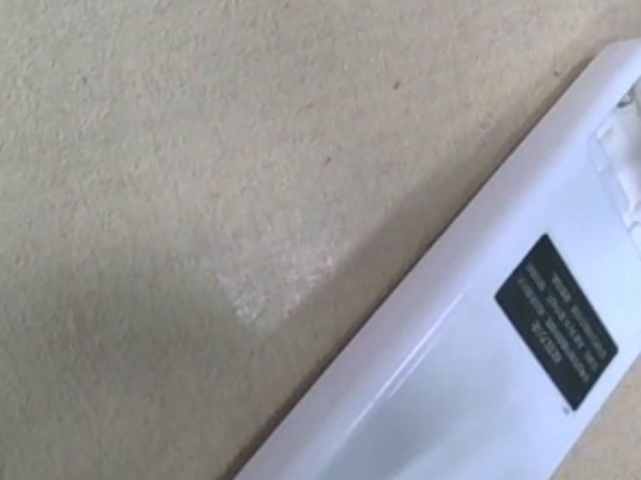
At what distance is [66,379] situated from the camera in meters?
0.151

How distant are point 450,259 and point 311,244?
0.082 ft

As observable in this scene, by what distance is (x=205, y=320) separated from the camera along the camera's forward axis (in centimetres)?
16.1

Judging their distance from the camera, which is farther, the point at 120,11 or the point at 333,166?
the point at 333,166

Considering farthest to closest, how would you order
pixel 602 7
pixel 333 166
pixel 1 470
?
1. pixel 602 7
2. pixel 333 166
3. pixel 1 470

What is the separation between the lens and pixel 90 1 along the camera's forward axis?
0.481ft

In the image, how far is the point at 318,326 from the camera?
0.566 feet

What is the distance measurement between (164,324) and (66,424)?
0.072ft

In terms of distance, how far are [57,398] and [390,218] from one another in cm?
6.7

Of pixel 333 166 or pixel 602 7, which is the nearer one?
pixel 333 166

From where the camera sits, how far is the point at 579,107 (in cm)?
18.1

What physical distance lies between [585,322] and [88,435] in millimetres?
96

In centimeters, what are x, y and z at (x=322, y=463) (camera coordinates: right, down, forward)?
(0.1, 3.8, 15.5)

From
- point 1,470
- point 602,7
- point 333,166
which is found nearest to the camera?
point 1,470

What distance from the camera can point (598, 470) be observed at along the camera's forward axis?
218 millimetres

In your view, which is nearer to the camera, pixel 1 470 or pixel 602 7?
pixel 1 470

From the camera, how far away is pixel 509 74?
7.40 inches

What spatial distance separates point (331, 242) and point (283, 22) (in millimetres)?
38

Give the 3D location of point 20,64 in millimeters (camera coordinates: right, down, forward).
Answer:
(-42, -25, 143)

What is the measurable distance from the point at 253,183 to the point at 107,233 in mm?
26

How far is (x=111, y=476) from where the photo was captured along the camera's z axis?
156 millimetres

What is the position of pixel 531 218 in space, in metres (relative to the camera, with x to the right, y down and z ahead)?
(0.040, -0.004, 0.172)

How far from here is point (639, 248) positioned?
0.623ft
